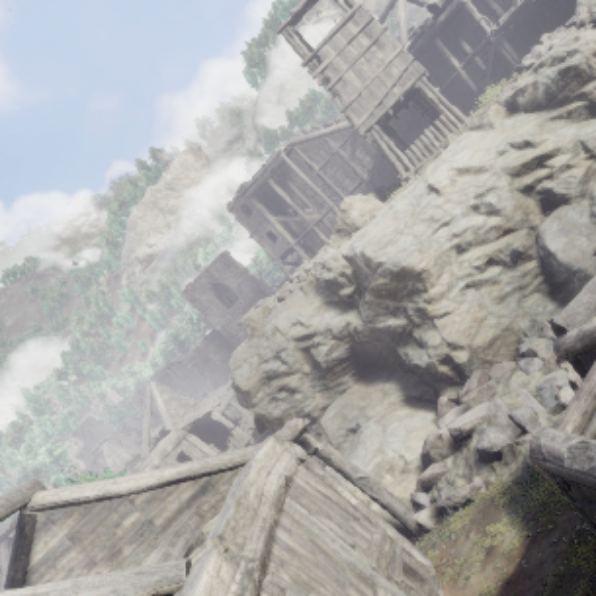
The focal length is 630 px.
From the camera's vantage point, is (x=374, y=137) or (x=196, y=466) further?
(x=374, y=137)

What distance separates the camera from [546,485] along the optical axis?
1203 centimetres

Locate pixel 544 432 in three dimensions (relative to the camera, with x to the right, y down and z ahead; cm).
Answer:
(319, 174, 756)

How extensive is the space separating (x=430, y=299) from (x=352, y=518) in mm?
8093

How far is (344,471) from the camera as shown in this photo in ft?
49.8

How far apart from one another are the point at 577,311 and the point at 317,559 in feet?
19.8

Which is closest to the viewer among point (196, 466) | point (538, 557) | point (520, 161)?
point (538, 557)

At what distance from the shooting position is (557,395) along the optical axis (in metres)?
13.6

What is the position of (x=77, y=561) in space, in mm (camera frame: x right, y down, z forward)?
(-4538, 5611, 13741)

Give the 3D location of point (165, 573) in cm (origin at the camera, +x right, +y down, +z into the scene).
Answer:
(-171, 368, 845)

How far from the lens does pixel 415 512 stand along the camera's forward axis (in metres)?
16.0

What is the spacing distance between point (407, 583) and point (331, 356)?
10.9 meters

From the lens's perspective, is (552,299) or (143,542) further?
(552,299)

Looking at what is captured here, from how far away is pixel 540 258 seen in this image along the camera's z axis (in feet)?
59.2

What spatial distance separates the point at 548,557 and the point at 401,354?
9723mm

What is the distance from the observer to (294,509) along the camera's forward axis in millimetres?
10838

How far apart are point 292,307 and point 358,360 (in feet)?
10.8

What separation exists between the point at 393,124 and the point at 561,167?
20.4 metres

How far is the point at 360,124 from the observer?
27.4m

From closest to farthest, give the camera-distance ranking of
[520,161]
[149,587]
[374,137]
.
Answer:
[149,587] → [520,161] → [374,137]

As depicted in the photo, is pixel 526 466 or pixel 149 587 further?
pixel 526 466

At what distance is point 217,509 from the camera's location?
515 inches

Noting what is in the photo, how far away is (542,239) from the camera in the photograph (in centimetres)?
1781
